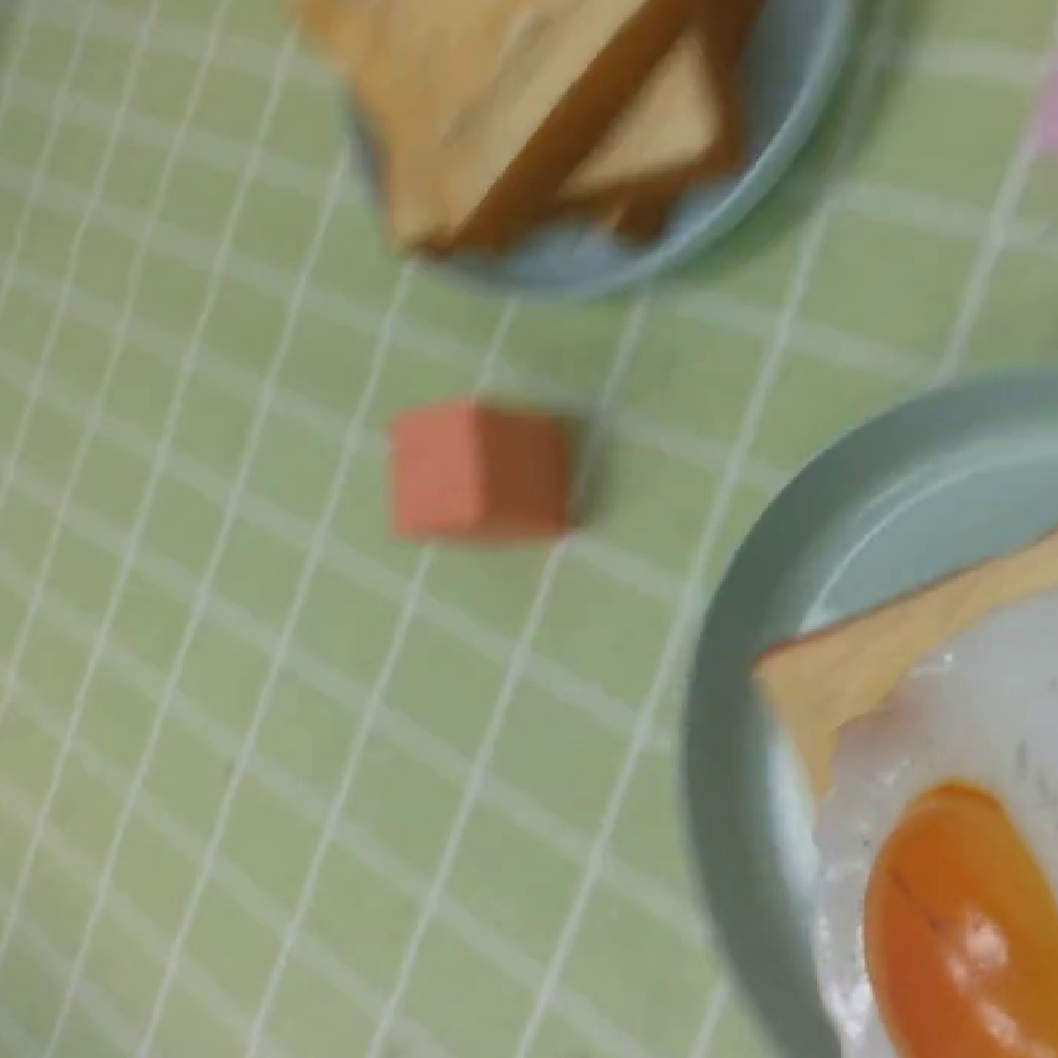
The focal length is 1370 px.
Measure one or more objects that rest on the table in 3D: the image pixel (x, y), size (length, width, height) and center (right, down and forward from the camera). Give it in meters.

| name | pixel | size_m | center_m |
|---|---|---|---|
| orange cube | [467, 469] | [0.037, 0.035, 0.034] | [-0.011, -0.013, 0.386] |

